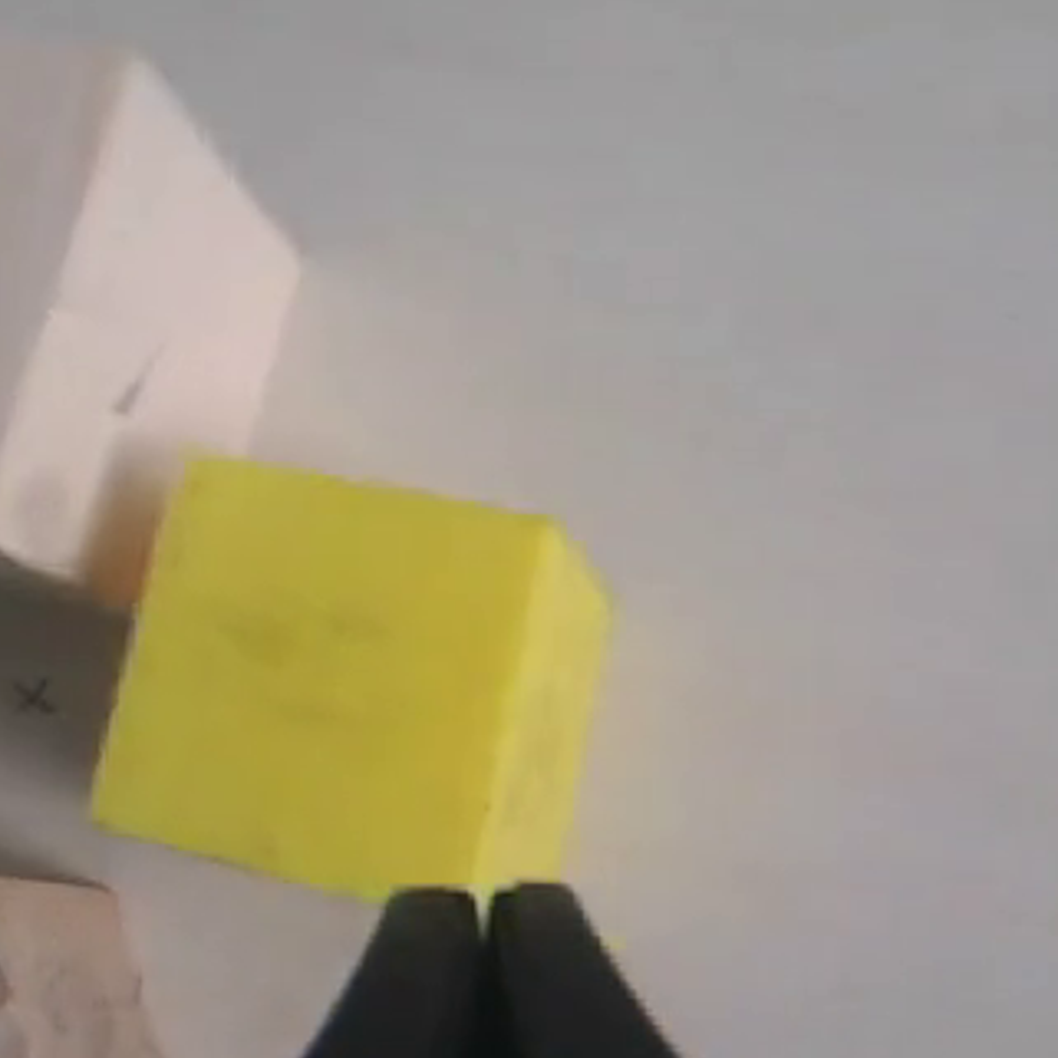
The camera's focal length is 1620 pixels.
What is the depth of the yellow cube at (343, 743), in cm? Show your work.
Physical size ~ 5.8 cm
Opposite edges: (315, 885), (396, 488)
Apparent size = sqrt((396 - 315)**2 + (885 - 488)**2) = 405 px
Distance from the camera = focal length * physical size / apparent size = 1620 * 5.8 / 405 = 23.2 cm
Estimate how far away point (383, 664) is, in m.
0.231
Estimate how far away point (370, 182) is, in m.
0.318
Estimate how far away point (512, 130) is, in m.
0.313
